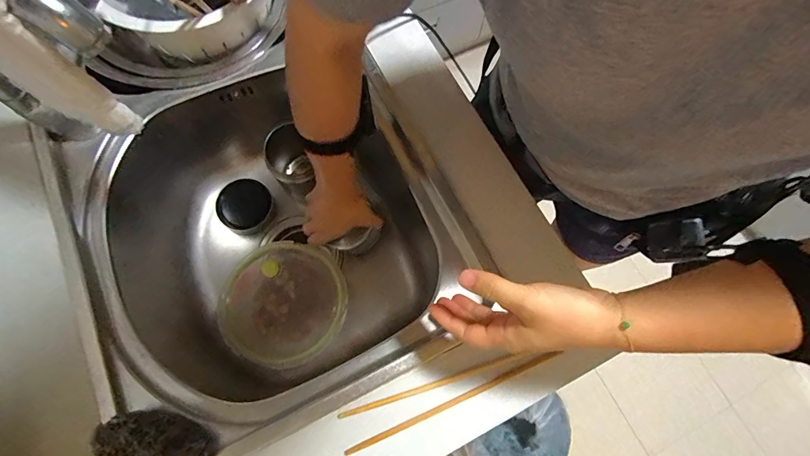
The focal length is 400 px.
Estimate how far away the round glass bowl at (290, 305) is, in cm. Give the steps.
Edge pixels: (217, 305), (347, 305)
Actual size ≈ 19.3 cm
Size in the image = 347 − 217 = 130 px
Distance = focal length × actual size / size in the image = 400 × 19.3 / 130 = 59.4 cm
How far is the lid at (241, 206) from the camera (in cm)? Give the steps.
Edge pixels: (215, 206), (272, 206)
Actual size ≈ 9.4 cm
Size in the image = 272 − 215 = 57 px
Distance = focal length × actual size / size in the image = 400 × 9.4 / 57 = 66.0 cm
